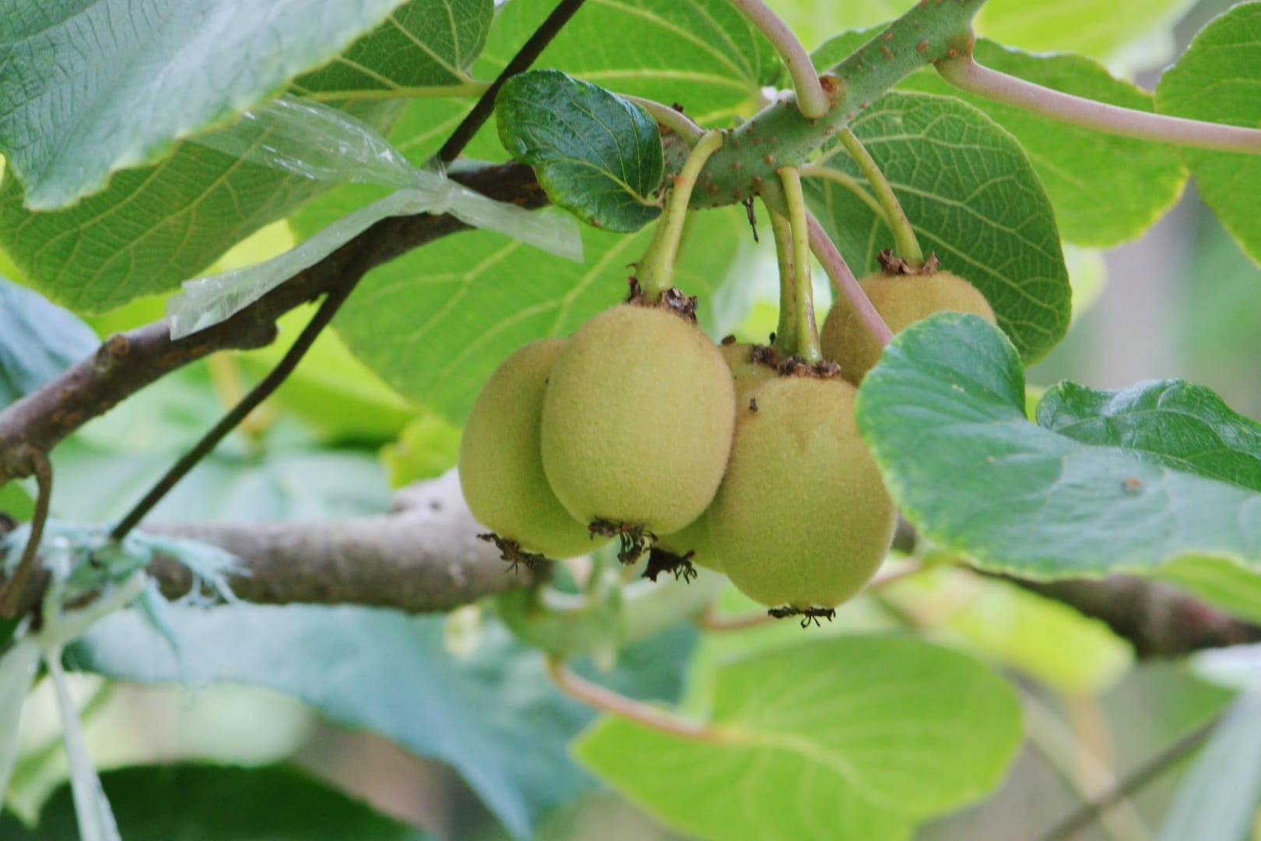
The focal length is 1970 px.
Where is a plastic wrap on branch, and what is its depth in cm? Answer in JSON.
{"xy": [341, 160], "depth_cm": 54.3}
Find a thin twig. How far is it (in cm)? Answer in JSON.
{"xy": [244, 403], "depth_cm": 58.6}
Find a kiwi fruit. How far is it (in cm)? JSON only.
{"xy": [799, 498], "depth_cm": 48.4}
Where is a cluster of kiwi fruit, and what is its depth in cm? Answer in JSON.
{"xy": [697, 447], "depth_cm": 48.1}
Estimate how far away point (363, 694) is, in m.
0.780
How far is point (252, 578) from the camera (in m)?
0.684
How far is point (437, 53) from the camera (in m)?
0.548
